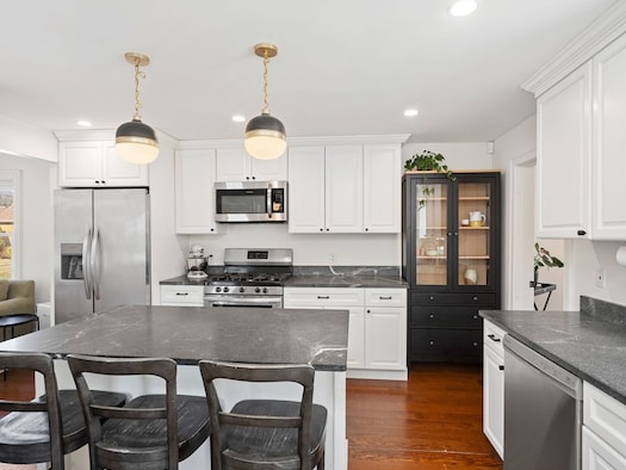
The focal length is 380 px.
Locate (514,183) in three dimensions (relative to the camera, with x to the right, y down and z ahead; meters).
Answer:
(1.95, -0.50, 3.78)

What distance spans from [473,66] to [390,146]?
64.7 inches

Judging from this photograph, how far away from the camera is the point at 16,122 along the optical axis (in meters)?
3.32

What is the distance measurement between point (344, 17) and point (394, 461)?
2558 mm

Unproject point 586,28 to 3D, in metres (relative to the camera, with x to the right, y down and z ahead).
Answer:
(1.36, -1.03, 1.98)

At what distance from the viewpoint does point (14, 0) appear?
1.64m

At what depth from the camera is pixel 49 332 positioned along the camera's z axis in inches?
76.7

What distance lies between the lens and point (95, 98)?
9.23 feet

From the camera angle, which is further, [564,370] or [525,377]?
[525,377]

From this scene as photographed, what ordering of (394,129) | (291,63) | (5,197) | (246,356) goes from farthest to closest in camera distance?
(5,197) → (394,129) → (291,63) → (246,356)

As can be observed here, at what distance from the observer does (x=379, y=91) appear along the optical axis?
278 cm

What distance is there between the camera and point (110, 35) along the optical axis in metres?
1.93

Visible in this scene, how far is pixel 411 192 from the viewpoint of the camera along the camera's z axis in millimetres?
4034

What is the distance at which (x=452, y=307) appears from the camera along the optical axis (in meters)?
3.95

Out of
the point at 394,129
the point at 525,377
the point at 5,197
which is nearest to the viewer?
the point at 525,377

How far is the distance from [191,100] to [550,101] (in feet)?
8.12

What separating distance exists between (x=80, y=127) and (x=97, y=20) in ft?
7.11

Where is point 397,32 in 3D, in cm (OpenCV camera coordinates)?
(43, -104, 198)

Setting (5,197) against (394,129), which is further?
(5,197)

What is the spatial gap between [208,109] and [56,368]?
2174 millimetres

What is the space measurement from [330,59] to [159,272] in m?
2.75

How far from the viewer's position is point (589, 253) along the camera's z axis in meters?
2.51

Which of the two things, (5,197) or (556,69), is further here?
(5,197)
